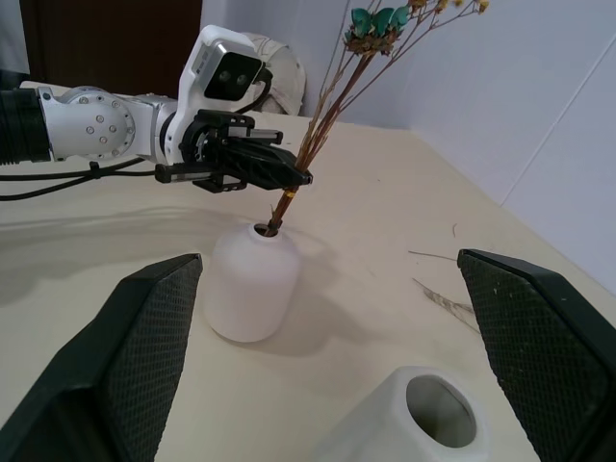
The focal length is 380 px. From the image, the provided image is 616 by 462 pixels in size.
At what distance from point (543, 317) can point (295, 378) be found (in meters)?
0.274

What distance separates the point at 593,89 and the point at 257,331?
68.5 centimetres

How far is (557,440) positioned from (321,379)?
273mm

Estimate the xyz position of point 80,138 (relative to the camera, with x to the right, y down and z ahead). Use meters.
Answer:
(-0.179, -0.073, 0.303)

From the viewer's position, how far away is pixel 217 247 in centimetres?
30.6

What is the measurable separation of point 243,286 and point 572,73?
70.1 centimetres

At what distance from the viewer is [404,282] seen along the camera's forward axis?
46.0cm

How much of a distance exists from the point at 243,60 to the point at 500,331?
0.883 feet

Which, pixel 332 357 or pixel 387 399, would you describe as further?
pixel 332 357

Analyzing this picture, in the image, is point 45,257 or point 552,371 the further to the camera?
point 45,257

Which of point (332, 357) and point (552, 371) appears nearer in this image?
point (552, 371)

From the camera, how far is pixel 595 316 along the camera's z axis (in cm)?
6.6

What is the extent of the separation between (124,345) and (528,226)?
810 millimetres

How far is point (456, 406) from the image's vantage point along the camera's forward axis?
0.550ft

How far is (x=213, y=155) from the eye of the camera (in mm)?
308

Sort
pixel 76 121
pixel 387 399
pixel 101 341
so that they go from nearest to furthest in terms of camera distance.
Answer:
pixel 101 341, pixel 387 399, pixel 76 121

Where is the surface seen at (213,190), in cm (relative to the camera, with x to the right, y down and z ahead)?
(-7.6, -3.3, 32.2)

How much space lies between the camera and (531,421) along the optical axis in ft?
0.242

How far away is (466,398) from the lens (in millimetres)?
167

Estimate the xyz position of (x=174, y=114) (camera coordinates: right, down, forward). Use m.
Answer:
(-0.108, -0.097, 0.318)

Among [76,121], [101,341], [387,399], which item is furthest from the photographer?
[76,121]

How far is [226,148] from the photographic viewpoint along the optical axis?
0.301 metres

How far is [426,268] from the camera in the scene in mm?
499
